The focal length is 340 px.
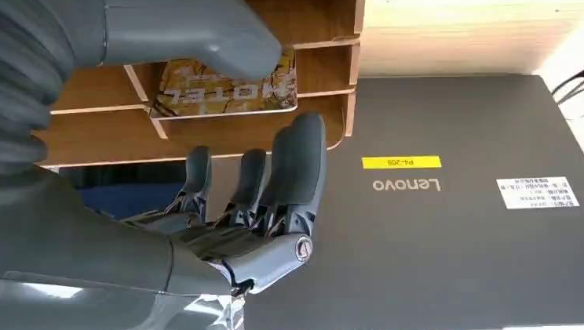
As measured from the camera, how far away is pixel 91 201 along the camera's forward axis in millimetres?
631

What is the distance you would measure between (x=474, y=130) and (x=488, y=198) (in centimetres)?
7.4

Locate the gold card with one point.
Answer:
[220,96]

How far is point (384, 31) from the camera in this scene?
0.32 meters

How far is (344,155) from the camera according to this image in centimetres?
32.1

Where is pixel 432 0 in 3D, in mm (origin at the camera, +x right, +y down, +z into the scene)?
(118, -139, 290)

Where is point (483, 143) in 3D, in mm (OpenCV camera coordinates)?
(184, -21, 332)

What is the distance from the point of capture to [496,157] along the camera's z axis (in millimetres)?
325

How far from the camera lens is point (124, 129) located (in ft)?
0.62

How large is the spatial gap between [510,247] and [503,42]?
0.645ft

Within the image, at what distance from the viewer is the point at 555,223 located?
294mm

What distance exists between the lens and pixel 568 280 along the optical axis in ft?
0.89

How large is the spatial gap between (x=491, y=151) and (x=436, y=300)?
0.16 meters

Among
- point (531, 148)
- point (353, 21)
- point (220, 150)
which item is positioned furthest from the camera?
point (531, 148)

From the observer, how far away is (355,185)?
30.7 cm

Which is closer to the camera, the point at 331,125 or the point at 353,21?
the point at 353,21

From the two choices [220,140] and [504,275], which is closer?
[220,140]

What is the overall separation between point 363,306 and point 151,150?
18.8 centimetres
